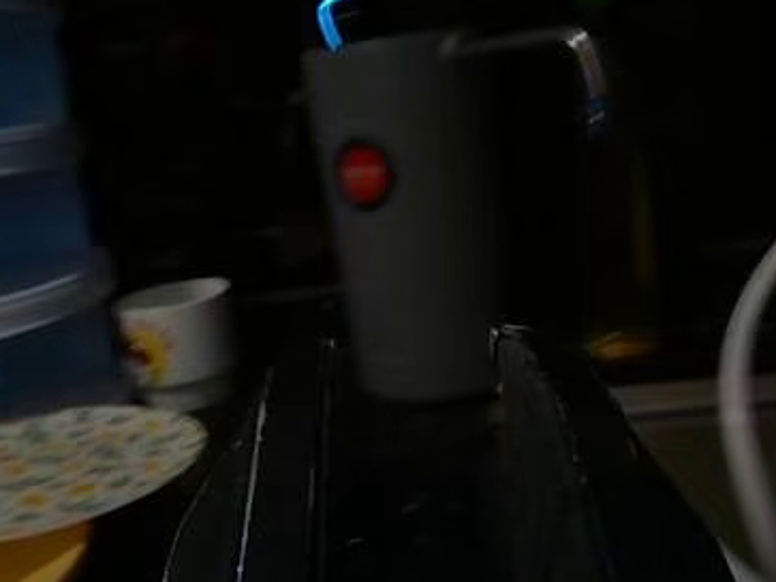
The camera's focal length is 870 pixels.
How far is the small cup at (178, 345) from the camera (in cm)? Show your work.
Actual size: about 7.5 cm
Opposite edges: (130, 350), (234, 340)
Size in the image = sqrt((234 - 130)^2 + (350 - 340)^2) = 104 px
Depth = focal length * actual size / size in the image = 870 * 7.5 / 104 = 62.7 cm
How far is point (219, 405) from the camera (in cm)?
63.2
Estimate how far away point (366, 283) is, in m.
0.580
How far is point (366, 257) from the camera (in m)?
0.573
